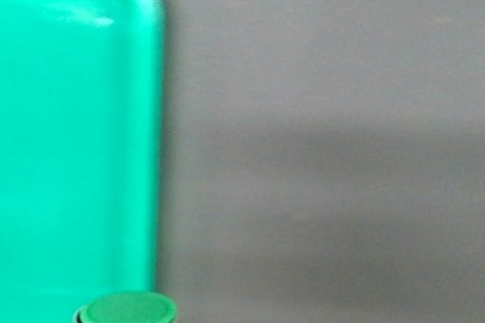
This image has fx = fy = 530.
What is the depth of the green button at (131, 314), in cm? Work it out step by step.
Actual size ≈ 2.5 cm
Edge pixels: (79, 318), (175, 311)
Size in pixels = √((175 − 79)² + (318 − 311)²) = 96 px
Depth = focal length × actual size ÷ size in pixels = 530 × 2.5 ÷ 96 = 13.8 cm
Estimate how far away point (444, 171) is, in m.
0.359
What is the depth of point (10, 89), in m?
0.370
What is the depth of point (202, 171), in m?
0.378
